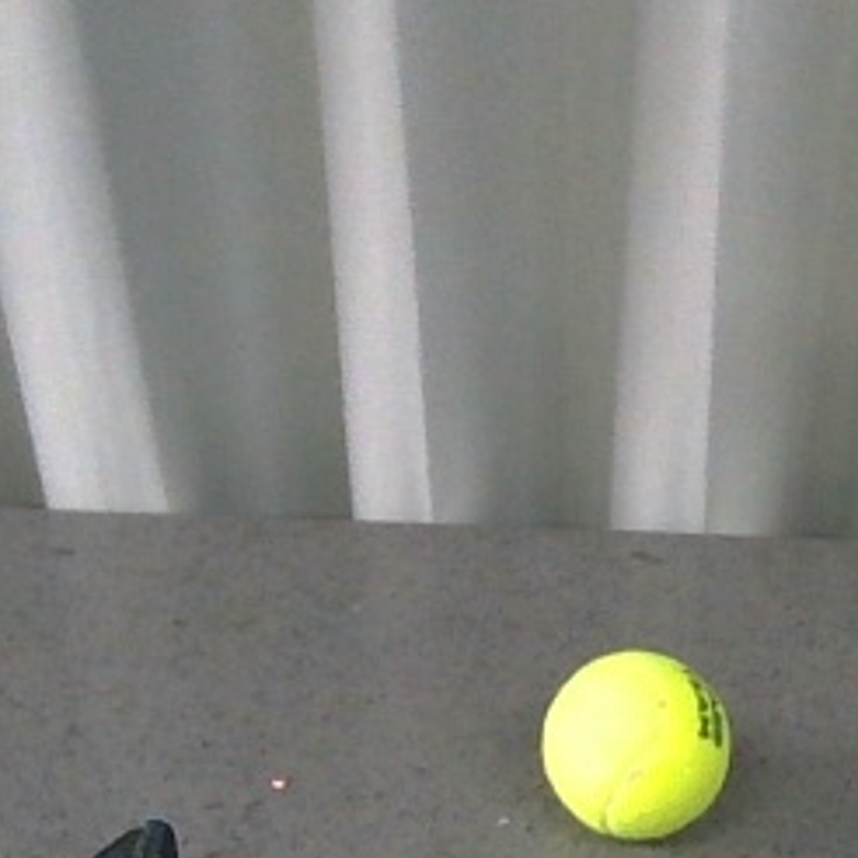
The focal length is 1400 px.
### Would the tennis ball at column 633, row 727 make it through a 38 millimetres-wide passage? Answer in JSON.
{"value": false}

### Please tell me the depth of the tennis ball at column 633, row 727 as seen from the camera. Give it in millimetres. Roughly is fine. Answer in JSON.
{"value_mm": 475}

